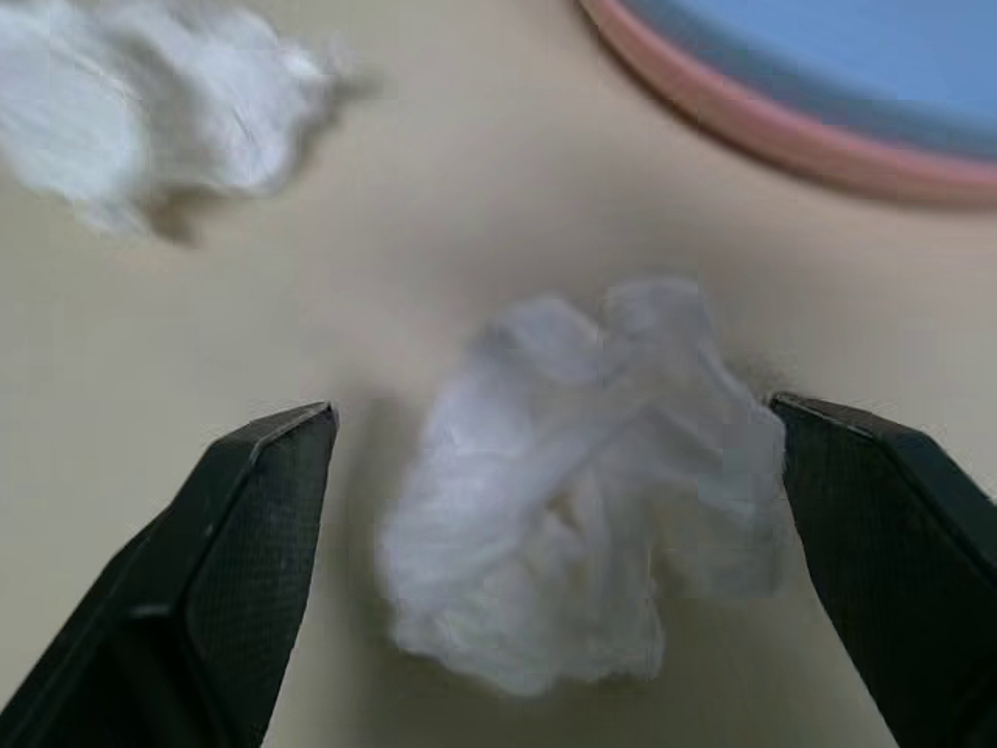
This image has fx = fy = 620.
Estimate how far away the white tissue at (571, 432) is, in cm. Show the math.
Actual size ≈ 5.4 cm
Endpoints: (551, 298), (607, 674)
Size in the image = √((607 - 551)² + (674 - 298)²) = 380 px
Depth = focal length × actual size / size in the image = 620 × 5.4 / 380 = 8.8 cm
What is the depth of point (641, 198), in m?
0.142
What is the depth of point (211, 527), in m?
0.061
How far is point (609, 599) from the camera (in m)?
0.082
